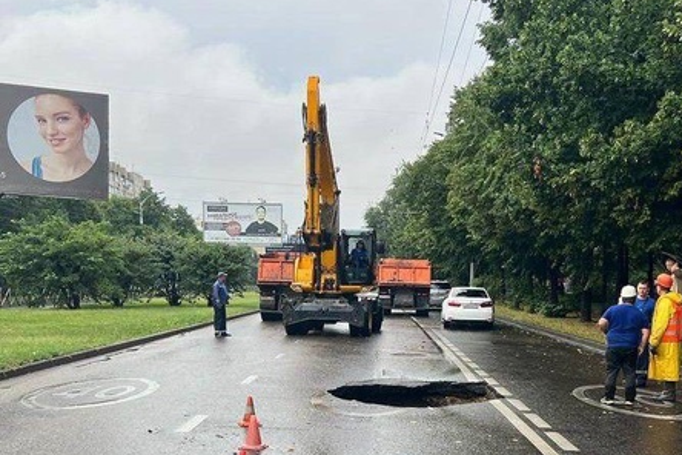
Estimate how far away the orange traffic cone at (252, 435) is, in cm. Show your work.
Edges: (255, 415), (248, 451)
Physical span ≈ 35.9 cm
Span in the image = sqrt((255 - 248)^2 + (451 - 415)^2) = 37 px
Focal length ≈ 760 px
Distance = focal length * physical span / span in the image = 760 * 35.9 / 37 = 737.4 cm
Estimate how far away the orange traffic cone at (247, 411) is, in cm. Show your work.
Edges: (252, 396), (242, 427)
Physical span ≈ 36.7 cm
Span in the image = sqrt((252 - 242)^2 + (427 - 396)^2) = 33 px
Distance = focal length * physical span / span in the image = 760 * 36.7 / 33 = 845.2 cm
